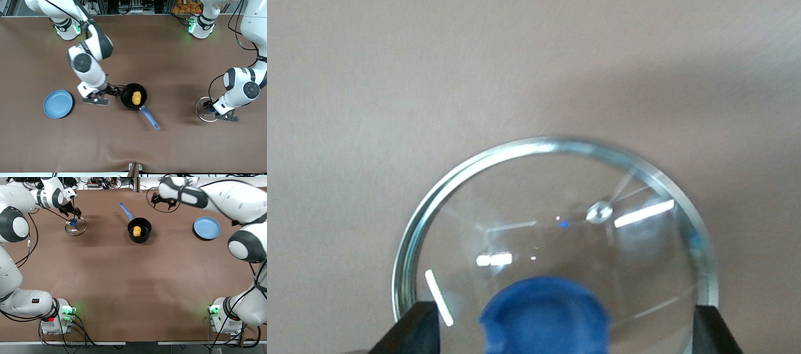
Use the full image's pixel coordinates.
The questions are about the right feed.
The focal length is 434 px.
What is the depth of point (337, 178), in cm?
22.8
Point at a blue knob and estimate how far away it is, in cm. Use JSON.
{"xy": [547, 341], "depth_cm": 18.1}
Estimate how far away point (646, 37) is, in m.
0.222
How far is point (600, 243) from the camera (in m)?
0.232
